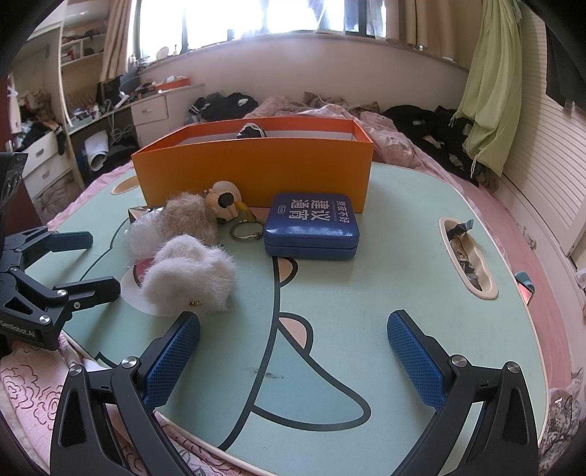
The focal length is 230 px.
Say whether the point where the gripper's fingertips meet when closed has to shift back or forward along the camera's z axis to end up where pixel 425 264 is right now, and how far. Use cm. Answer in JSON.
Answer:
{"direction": "forward", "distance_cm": 2.2}

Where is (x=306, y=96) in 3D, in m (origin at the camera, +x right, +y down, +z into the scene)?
(0.082, -0.895, 1.104)

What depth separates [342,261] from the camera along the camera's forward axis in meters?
0.155

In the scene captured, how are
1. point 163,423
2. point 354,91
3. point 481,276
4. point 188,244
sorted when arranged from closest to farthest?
1. point 163,423
2. point 188,244
3. point 481,276
4. point 354,91

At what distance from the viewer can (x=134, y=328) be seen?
11.1 cm

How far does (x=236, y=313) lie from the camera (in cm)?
12.4

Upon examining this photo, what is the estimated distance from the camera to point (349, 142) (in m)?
0.157

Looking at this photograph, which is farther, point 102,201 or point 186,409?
point 102,201

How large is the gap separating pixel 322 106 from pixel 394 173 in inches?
42.08

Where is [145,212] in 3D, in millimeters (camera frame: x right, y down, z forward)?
(-132, -33, 170)

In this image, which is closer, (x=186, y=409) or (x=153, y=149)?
(x=186, y=409)

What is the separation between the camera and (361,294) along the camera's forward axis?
0.133 metres

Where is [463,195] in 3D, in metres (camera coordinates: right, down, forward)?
(0.514, -0.162, 0.526)

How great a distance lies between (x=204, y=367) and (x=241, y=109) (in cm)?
141.4

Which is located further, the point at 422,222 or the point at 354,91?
the point at 354,91

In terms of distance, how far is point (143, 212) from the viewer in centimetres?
16.9

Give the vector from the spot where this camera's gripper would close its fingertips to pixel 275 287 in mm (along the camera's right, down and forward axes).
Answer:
(-12, -13, 9)

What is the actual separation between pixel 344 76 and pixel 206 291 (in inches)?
56.57

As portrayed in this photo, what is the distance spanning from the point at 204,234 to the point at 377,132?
2.215 feet

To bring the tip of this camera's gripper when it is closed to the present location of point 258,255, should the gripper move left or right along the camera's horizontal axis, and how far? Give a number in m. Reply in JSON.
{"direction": "left", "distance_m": 0.026}

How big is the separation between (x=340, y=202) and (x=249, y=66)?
152.4 centimetres

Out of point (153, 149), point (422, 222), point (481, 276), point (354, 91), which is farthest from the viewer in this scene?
point (354, 91)

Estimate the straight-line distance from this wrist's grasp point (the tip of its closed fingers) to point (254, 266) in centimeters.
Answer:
4.3

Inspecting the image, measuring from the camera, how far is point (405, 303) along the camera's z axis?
0.126 m

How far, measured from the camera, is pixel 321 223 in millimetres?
152

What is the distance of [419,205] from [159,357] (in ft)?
0.839

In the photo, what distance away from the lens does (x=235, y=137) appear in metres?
0.277
